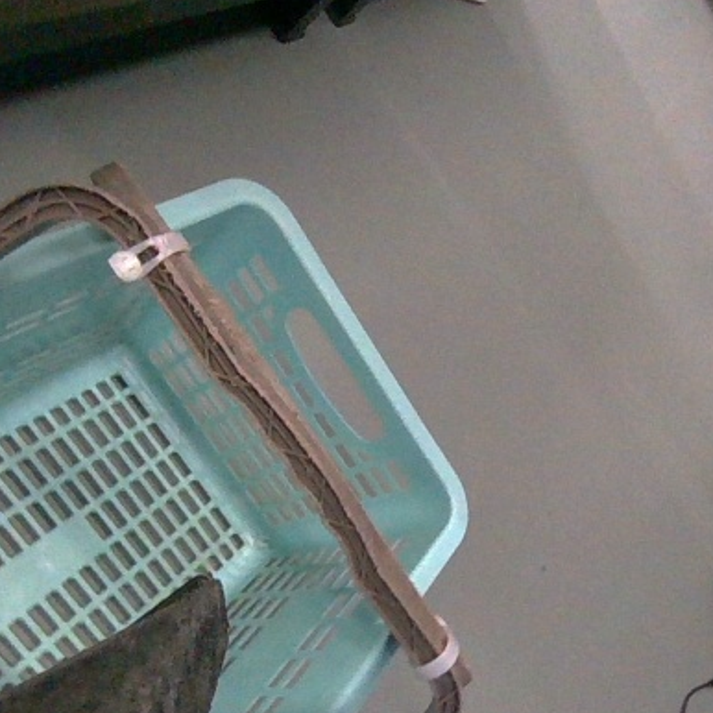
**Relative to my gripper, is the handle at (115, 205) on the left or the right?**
left

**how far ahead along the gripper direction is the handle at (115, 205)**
0.191m

